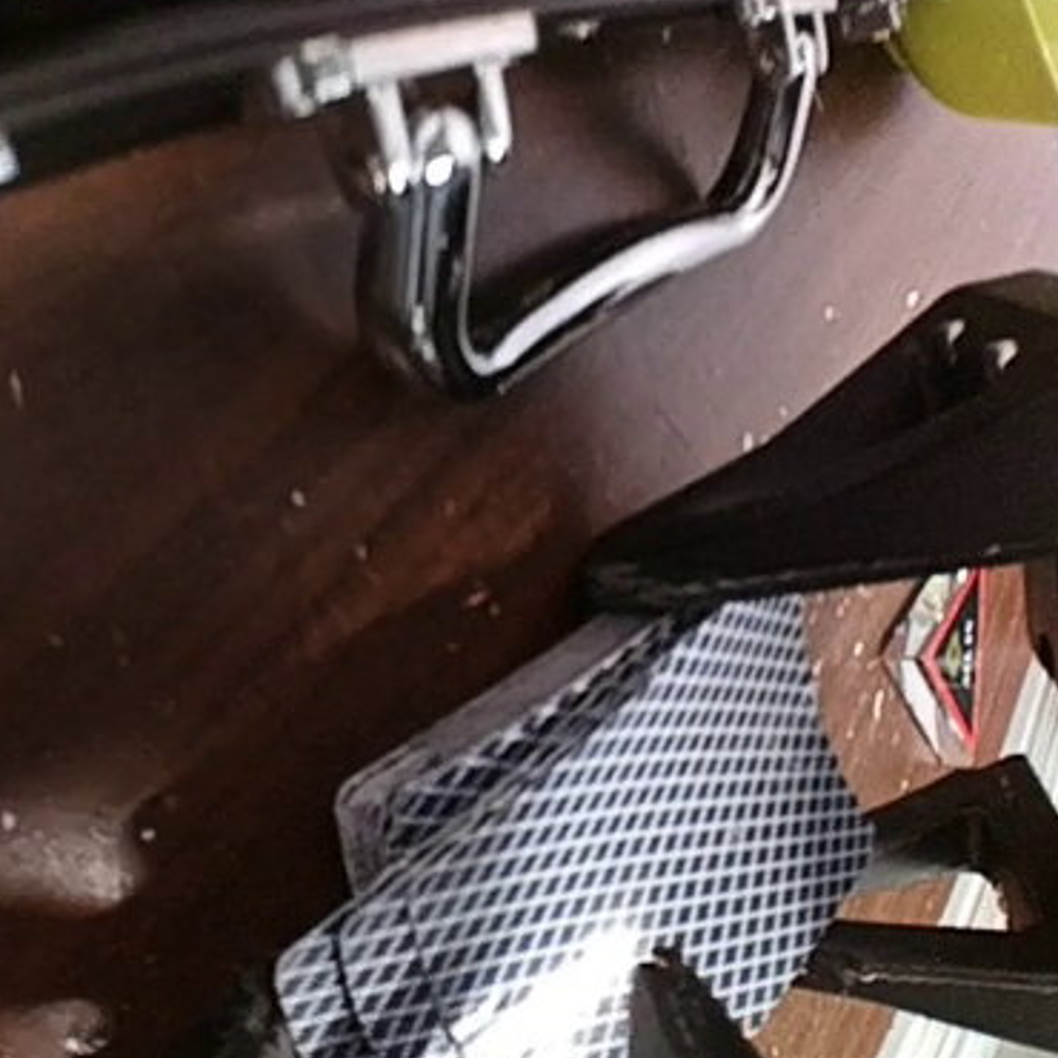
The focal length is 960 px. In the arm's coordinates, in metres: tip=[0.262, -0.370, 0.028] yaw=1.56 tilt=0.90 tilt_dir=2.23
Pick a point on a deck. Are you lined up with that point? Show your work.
Deck: pixel (501, 930)
Going straight down, the gripper lands at: (434, 987)
Offset right in the picture ~ 0.009 m
Offset up in the picture ~ 0.005 m
Picture right, in the arm's axes = (cos(yaw), sin(yaw)) = (cos(1.56), sin(1.56)) = (0.011, 1.000)
Picture up, in the arm's axes = (-sin(yaw), cos(yaw)) = (-1.000, 0.011)
Move = offset right * picture right + offset up * picture up = 0.009 * (0.011, 1.000) + 0.005 * (-1.000, 0.011) = (-0.005, 0.009) m
New position = tip + move = (0.262, -0.370) + (-0.005, 0.009) = (0.257, -0.361) m
Length of the move = sqrt((-0.005)**2 + 0.009**2) = 0.010 m
Lined up (within 0.02 m)? 0.010 < 0.02, so yes
